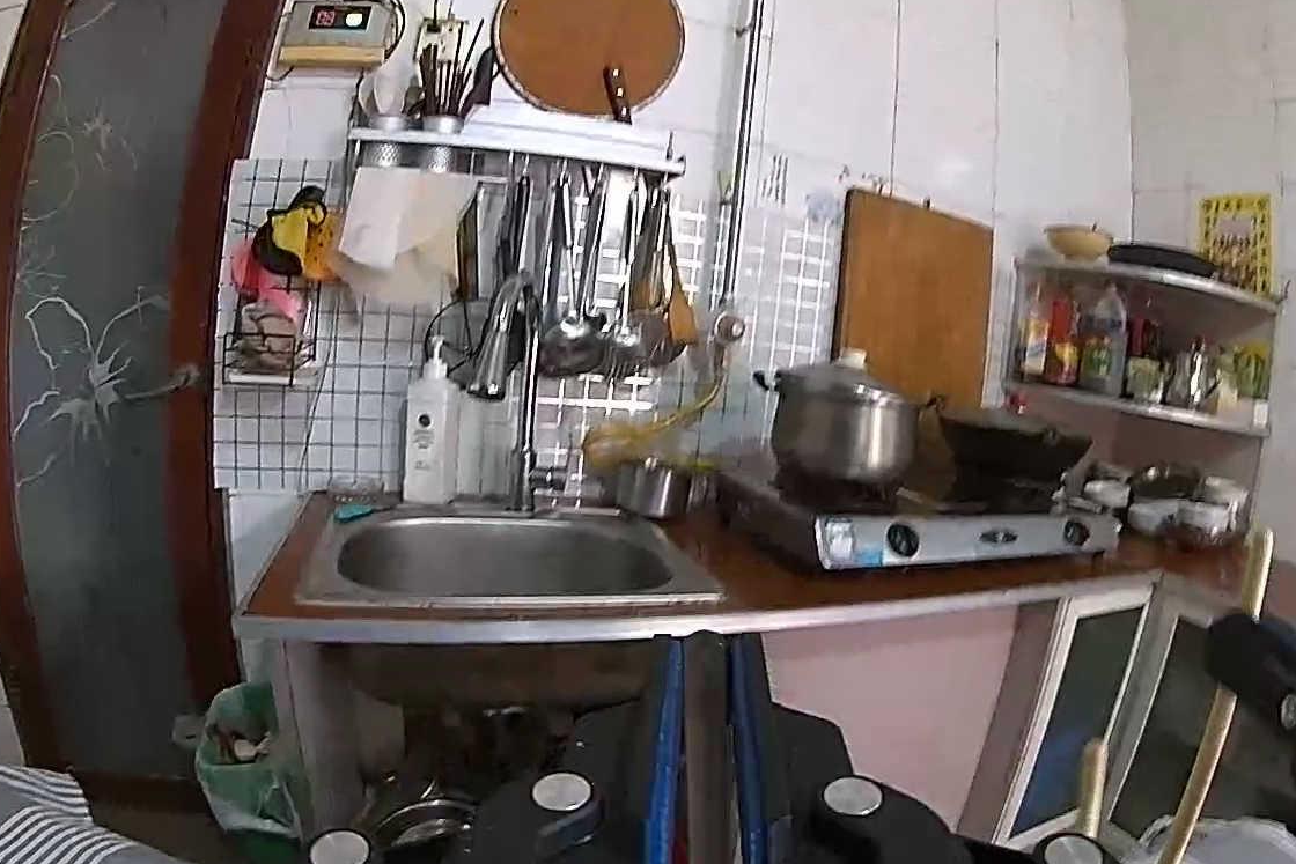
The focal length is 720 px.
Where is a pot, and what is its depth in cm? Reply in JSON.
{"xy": [842, 427], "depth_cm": 107.5}
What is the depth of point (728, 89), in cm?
127.8
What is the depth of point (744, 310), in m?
1.382
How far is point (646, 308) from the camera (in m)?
1.247
